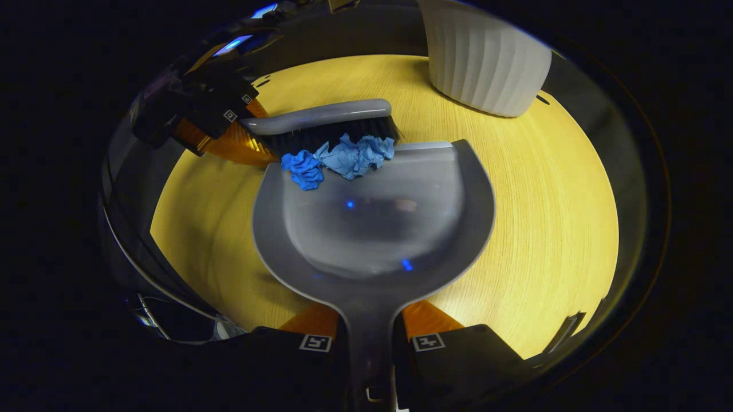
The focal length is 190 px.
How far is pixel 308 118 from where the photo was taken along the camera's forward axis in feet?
0.399

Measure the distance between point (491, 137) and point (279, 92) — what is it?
411 millimetres

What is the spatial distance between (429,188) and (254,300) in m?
0.209

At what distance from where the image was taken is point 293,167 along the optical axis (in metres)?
0.160

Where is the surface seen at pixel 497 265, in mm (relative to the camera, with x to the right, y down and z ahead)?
(108, 52, 118)

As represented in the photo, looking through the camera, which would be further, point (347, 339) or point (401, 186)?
point (401, 186)

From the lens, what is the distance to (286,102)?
0.256 m

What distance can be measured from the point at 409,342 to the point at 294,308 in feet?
0.356

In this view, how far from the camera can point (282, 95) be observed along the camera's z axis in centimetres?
27.3

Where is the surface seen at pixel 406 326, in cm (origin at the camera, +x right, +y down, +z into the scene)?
(2.2, 7.4, 8.2)

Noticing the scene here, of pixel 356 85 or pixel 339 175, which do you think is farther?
pixel 356 85

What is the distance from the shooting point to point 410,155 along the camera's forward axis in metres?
0.161

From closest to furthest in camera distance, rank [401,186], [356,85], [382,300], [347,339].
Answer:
[347,339] < [382,300] < [401,186] < [356,85]

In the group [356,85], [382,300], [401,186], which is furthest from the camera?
[356,85]

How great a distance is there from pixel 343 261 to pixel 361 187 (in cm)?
7.3

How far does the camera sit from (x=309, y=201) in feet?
0.531

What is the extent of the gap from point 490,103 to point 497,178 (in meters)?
0.124

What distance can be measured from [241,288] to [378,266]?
14.7 cm

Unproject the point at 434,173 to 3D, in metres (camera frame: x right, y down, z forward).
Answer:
(0.061, -0.039, 0.156)

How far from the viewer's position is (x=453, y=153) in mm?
154

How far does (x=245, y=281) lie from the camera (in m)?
0.145

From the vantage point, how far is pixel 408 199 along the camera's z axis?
153 millimetres

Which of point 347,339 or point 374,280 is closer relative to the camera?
point 347,339
